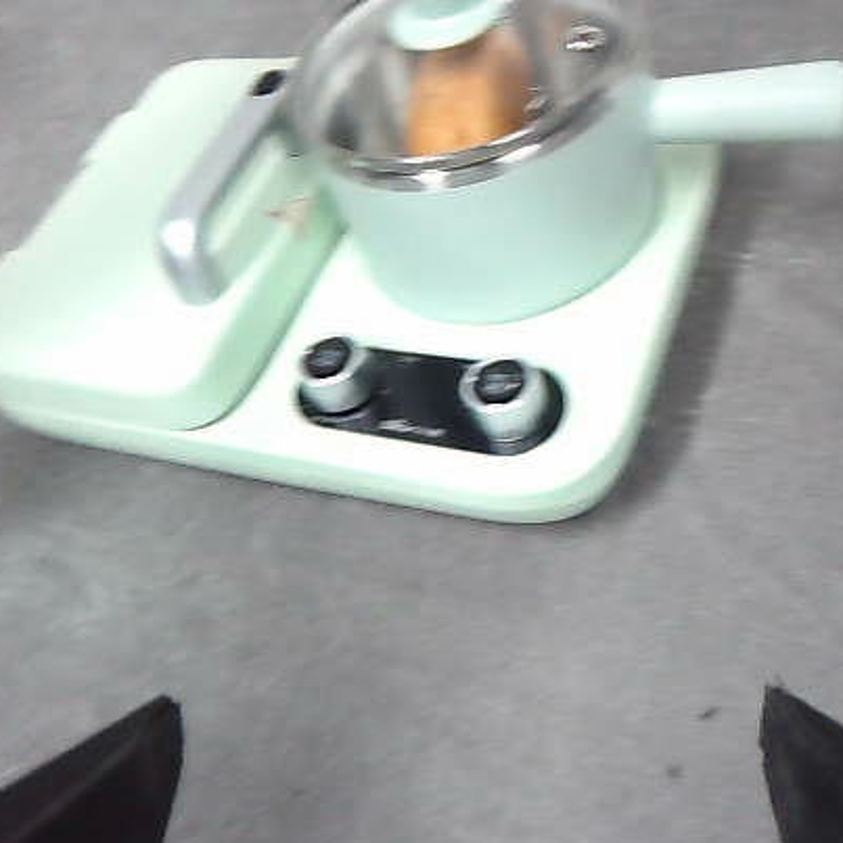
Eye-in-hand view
Which way should the camera turn, right or left, for the pot handle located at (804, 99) to leave the frame before whatever is at the centre of the current view does?
[A] left
[B] right
-> A
Tap the lid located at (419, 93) on its side nearest the pot handle. Does it scoot left or right as the camera sees it?
[A] left
[B] right
-> A
